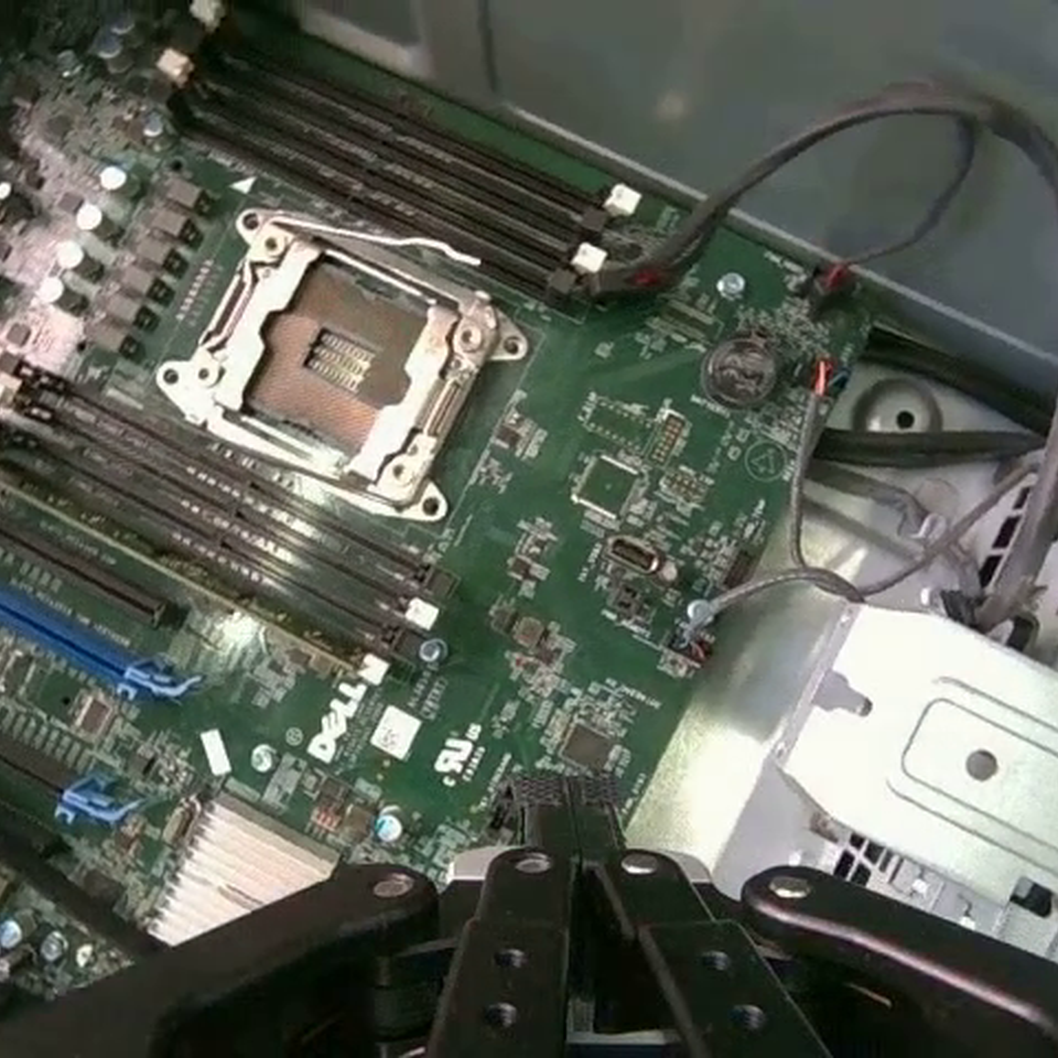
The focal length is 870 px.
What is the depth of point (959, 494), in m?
0.279
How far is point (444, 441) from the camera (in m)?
0.268
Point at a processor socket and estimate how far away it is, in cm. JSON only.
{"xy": [336, 362], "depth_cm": 27.4}
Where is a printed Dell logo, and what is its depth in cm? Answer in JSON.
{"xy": [322, 748], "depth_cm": 26.8}
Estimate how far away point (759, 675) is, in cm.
26.4
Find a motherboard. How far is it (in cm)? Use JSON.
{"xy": [258, 516], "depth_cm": 27.1}
